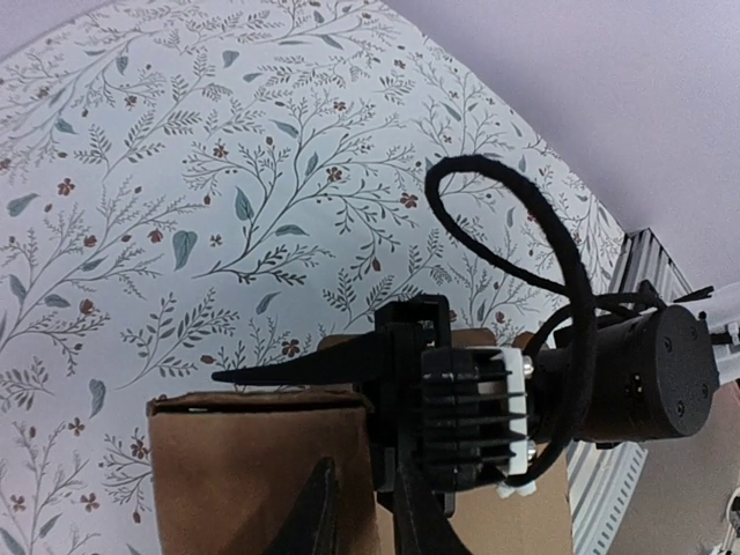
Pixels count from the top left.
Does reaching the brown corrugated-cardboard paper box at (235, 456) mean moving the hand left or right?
Left.
